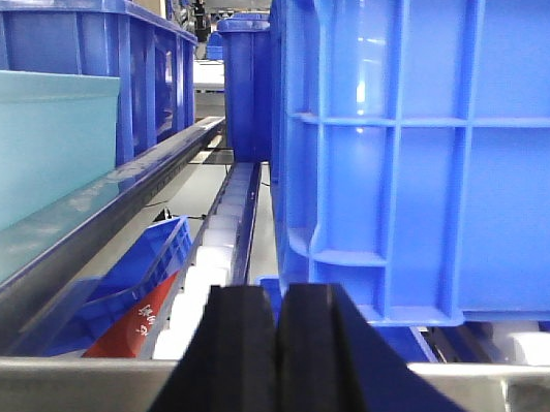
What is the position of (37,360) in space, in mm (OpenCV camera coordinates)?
(-86, 56, 189)

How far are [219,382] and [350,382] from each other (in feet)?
0.064

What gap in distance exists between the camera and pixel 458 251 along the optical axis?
0.751ft

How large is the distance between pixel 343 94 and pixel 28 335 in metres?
0.193

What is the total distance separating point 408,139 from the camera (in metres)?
0.219

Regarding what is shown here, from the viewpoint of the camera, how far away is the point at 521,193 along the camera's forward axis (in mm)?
227

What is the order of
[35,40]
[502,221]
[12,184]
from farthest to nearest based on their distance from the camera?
[35,40], [12,184], [502,221]

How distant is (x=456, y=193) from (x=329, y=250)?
0.061m

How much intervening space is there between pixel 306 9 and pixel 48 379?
0.574 ft

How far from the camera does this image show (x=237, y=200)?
0.500 metres

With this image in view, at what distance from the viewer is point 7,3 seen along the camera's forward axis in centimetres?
44.5

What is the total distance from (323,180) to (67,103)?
0.775 feet

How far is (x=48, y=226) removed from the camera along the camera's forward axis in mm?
313

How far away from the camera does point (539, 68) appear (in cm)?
21.1

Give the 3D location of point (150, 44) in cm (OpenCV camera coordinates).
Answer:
(-14.1, -18.3, 57.3)

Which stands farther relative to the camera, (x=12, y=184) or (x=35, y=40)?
(x=35, y=40)

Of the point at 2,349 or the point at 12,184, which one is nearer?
the point at 2,349

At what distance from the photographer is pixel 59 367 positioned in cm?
18.4

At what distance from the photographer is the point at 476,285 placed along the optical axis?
241 millimetres

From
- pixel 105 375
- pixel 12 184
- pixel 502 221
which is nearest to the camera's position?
pixel 105 375

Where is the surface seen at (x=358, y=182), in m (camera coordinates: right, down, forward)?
(0.037, -0.011, 0.226)

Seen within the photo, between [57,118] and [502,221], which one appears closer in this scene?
[502,221]
